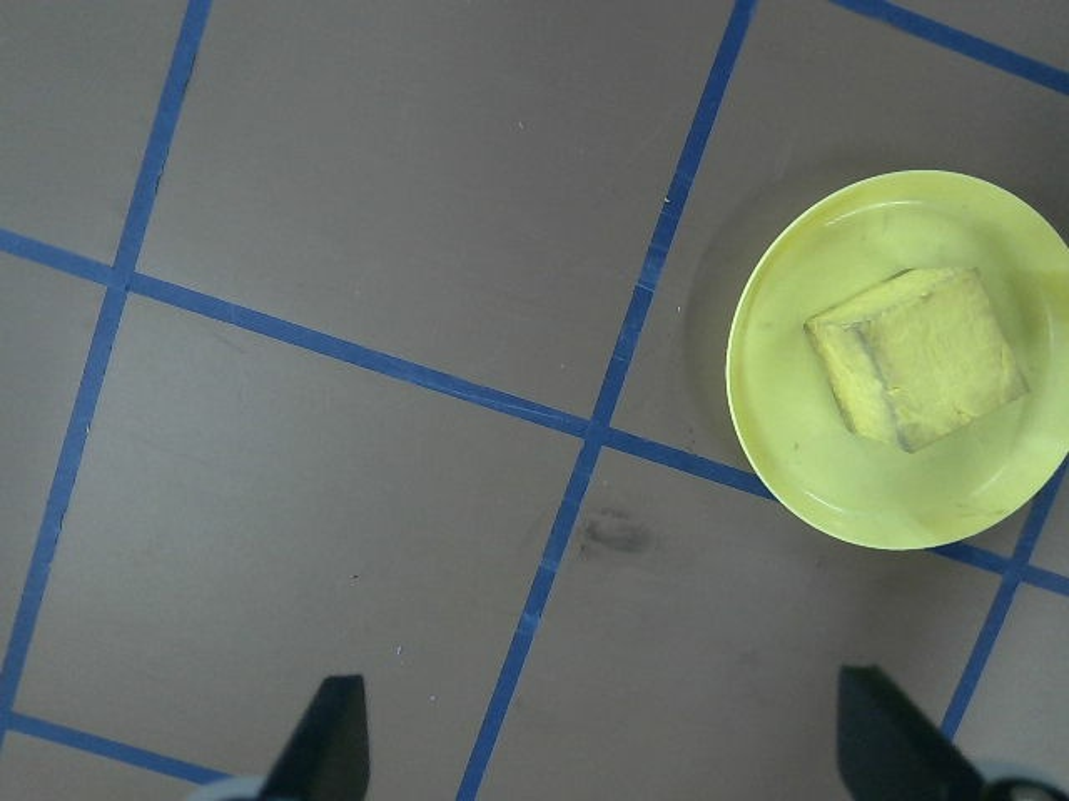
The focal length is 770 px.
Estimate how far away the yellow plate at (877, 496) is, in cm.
37.7
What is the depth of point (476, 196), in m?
0.373
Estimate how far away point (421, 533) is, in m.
0.393
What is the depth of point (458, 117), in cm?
36.9
